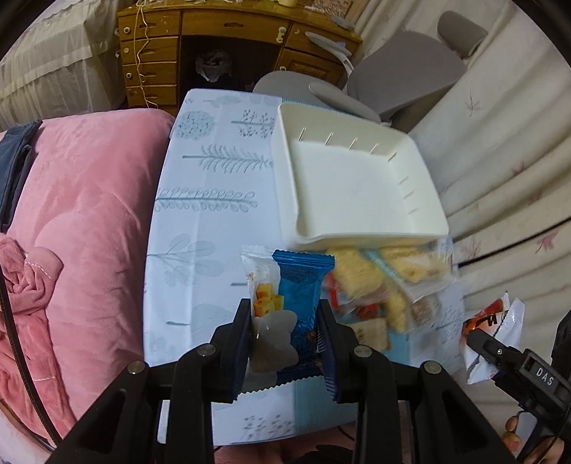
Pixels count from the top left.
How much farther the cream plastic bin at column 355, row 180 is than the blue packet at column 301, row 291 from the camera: 354 mm.
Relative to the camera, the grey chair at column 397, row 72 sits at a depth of 638 mm.
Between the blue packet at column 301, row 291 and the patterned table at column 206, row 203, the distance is 285 mm.
